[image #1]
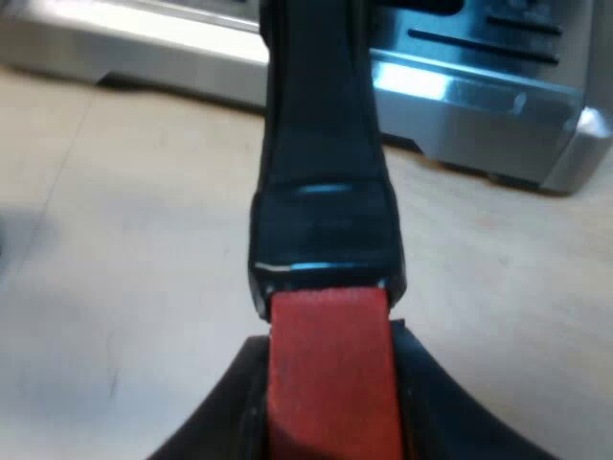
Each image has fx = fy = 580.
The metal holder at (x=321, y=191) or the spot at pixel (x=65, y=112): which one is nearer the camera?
the metal holder at (x=321, y=191)
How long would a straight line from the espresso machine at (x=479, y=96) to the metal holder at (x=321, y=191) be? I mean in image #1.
approx. 18.1 cm
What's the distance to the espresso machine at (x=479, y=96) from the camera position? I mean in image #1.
approx. 26.2 cm
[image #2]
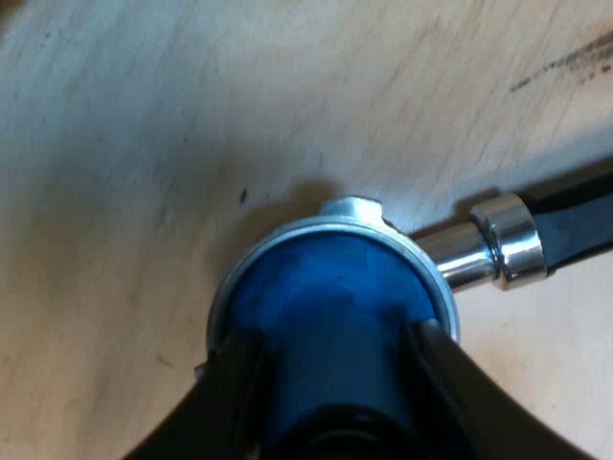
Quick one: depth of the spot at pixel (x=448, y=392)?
approx. 8.8 cm
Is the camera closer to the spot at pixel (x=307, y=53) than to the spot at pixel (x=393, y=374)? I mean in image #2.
no
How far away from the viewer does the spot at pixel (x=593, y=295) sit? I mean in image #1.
approx. 28.9 cm
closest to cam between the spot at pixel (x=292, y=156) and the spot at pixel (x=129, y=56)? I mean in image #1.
the spot at pixel (x=292, y=156)
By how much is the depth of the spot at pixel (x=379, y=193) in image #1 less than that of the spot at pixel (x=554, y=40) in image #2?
6.6 cm
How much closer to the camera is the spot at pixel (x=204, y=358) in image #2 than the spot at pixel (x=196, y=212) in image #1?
12.9 cm
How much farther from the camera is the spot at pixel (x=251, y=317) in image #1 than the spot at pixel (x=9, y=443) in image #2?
11.3 cm
